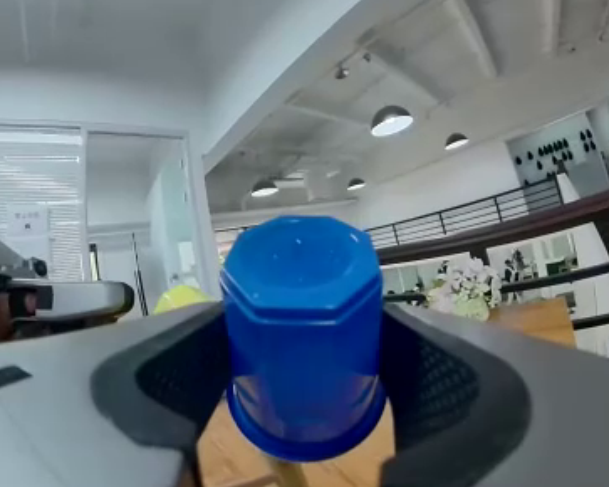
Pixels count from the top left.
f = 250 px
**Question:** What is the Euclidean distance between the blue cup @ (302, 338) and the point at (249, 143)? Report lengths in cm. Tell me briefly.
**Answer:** I get 587 centimetres.

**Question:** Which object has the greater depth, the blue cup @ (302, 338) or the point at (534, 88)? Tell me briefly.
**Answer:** My answer is the point at (534, 88).

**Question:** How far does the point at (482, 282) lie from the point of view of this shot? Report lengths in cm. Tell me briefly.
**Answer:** The depth is 59 centimetres.

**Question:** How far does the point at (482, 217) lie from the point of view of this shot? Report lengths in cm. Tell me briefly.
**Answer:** It's roughly 533 centimetres from the lens.

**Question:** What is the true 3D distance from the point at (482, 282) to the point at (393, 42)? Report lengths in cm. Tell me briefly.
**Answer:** Best guess: 401 centimetres.

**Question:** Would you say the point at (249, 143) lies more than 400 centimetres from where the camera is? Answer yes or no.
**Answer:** Yes.

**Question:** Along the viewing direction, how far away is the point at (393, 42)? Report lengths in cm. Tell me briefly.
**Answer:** 293 centimetres or so.

